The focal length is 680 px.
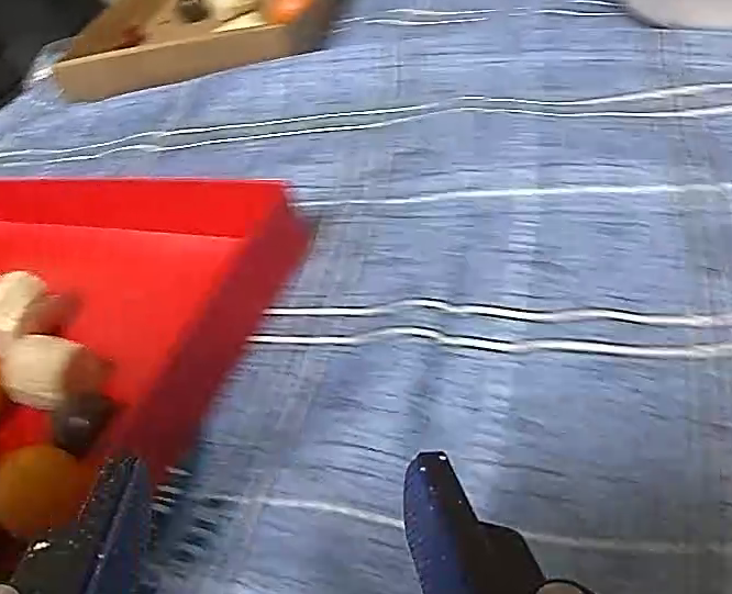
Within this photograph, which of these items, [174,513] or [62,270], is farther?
[62,270]

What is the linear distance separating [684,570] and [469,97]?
10.54 inches

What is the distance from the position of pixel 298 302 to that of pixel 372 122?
0.132m

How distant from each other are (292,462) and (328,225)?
124mm

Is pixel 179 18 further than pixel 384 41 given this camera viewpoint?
Yes

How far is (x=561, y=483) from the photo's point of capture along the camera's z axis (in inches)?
7.47

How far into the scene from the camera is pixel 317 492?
20.5cm

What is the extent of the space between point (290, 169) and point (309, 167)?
1.1 cm

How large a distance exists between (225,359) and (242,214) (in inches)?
3.08

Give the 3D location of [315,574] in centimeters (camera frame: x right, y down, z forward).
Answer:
(-1.3, 8.1, 18.4)

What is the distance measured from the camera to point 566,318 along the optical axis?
23.5cm

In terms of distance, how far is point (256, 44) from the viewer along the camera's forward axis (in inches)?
16.52

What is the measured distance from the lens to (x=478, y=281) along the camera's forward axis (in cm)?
25.7

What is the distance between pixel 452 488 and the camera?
11.0cm

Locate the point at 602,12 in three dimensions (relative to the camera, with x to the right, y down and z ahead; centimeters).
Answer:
(16.2, -18.6, 40.3)

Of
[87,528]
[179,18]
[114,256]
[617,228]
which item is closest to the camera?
[87,528]

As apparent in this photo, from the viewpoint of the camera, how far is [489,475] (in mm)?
197

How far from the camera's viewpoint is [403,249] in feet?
0.915

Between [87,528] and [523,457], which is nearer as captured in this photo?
[87,528]

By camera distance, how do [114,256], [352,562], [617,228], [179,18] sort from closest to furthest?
[352,562] → [617,228] → [114,256] → [179,18]

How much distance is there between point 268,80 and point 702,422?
13.04 inches

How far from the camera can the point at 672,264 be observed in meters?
0.241

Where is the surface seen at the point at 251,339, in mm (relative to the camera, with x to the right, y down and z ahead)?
(-45, 17, 261)
